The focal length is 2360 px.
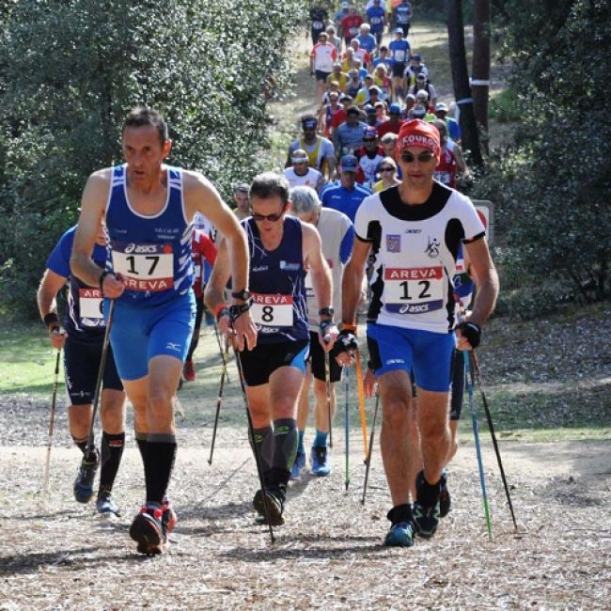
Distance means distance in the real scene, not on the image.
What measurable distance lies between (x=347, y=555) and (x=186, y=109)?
2666 centimetres

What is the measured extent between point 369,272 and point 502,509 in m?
13.8

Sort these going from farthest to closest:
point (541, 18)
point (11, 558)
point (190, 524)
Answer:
point (541, 18) > point (190, 524) > point (11, 558)

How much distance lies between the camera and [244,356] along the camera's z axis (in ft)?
49.3

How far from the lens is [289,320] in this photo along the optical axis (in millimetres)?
15138

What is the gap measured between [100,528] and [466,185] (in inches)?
1216

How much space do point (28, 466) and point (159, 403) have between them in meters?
6.84

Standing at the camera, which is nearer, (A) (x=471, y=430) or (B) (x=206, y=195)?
(B) (x=206, y=195)

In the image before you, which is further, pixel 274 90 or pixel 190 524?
pixel 274 90

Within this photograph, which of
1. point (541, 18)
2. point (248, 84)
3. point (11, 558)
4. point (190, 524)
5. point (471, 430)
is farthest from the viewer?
point (248, 84)

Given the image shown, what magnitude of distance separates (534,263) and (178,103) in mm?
8044

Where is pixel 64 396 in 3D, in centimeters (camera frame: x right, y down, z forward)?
(-308, 116, 3012)

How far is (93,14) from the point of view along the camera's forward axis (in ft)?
117

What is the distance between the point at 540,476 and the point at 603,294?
53.3 ft

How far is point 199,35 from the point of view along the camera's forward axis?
3775cm

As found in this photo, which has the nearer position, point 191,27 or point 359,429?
point 359,429

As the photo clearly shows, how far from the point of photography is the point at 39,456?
65.1ft

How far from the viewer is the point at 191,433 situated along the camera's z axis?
23867 millimetres

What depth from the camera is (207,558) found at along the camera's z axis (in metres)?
12.0

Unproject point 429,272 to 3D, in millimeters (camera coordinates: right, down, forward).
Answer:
(675, -182, 12877)

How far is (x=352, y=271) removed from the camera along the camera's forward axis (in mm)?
13316

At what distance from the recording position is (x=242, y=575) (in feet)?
35.6

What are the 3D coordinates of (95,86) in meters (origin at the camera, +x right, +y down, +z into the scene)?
(-3.28, -3.43, 36.80)
